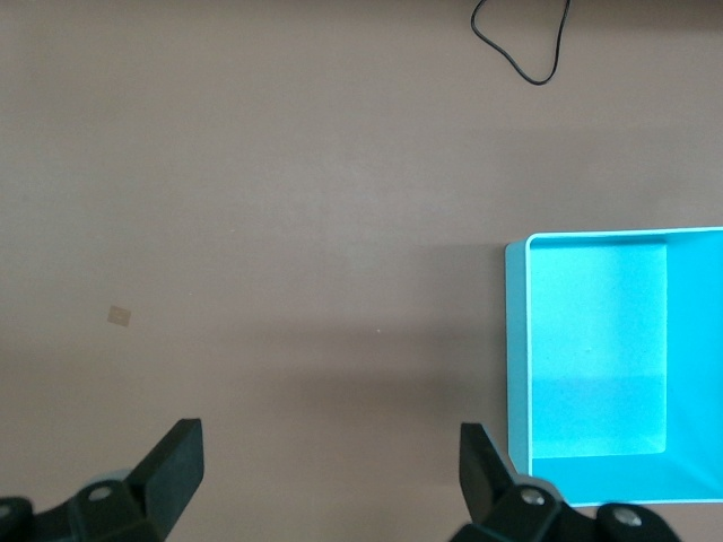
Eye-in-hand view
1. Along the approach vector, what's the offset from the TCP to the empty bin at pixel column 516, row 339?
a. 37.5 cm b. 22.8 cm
a
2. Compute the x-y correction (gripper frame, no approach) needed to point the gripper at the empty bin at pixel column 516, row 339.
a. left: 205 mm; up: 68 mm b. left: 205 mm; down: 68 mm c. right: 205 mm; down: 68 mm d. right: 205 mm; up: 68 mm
c
